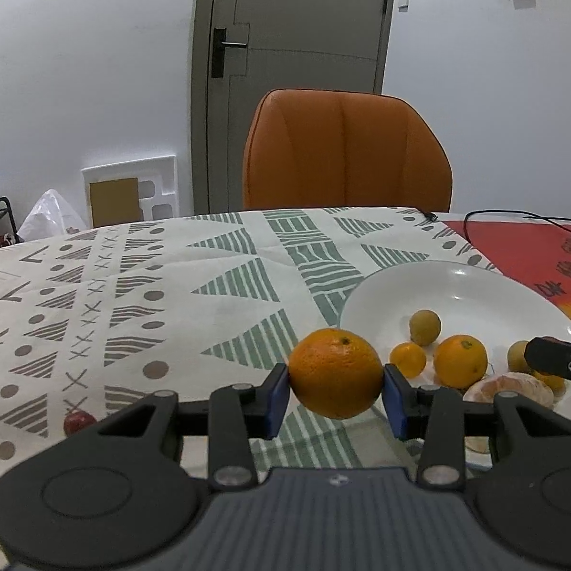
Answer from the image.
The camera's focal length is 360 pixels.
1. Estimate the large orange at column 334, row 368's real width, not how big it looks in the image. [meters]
about 0.039 m
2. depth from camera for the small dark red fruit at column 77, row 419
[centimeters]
about 15.9 cm
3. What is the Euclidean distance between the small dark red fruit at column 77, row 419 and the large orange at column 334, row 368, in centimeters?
about 16.4 cm
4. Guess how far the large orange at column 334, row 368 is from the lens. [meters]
about 0.132 m
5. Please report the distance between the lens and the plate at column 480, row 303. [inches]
about 12.0 in
